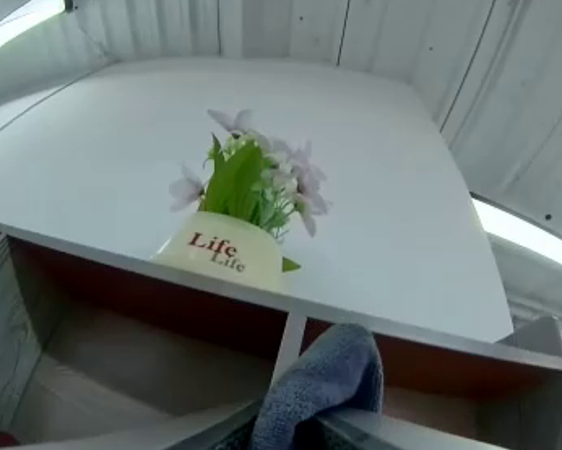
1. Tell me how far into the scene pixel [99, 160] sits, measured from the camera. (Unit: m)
0.527 metres
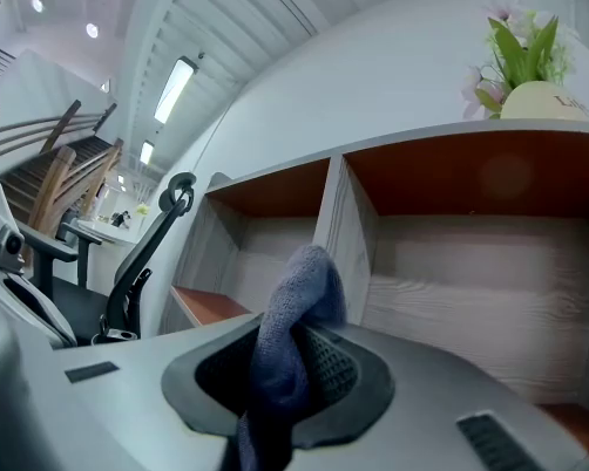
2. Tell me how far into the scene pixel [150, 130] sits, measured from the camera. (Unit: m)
2.340 metres
